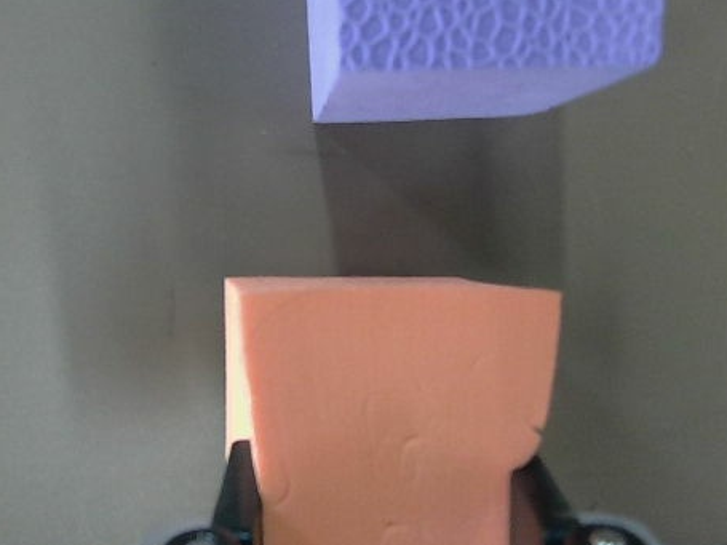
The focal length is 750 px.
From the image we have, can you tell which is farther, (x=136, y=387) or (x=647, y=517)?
(x=647, y=517)

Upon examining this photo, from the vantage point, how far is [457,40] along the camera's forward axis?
132mm

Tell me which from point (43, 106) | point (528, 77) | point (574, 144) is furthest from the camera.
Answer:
point (574, 144)

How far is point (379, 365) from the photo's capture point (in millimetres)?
133

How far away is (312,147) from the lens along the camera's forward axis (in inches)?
7.59

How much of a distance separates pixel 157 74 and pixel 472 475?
122mm

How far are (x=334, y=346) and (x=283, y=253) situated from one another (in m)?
0.067

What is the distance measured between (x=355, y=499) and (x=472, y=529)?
2.3 cm

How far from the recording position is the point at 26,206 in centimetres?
18.2

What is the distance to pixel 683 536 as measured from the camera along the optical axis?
22.0 centimetres

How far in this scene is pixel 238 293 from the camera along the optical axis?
13.0 cm

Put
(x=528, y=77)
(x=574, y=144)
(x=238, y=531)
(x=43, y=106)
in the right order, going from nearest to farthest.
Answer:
(x=238, y=531)
(x=528, y=77)
(x=43, y=106)
(x=574, y=144)

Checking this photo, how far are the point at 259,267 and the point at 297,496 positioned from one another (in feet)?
0.249

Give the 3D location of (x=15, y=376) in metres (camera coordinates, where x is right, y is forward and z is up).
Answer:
(-0.088, 0.185, -0.026)

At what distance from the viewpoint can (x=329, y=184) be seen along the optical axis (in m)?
0.194

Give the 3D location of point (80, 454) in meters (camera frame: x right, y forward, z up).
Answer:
(-0.073, 0.189, -0.047)

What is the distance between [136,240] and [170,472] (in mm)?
61

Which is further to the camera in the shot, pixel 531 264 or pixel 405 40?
pixel 531 264

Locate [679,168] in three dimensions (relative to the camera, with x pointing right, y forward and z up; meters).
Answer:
(0.086, 0.210, 0.028)

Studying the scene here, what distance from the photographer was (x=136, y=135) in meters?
0.185

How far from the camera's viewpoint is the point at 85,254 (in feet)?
0.609

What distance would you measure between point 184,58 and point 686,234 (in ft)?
0.468

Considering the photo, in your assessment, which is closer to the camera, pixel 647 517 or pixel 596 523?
pixel 596 523
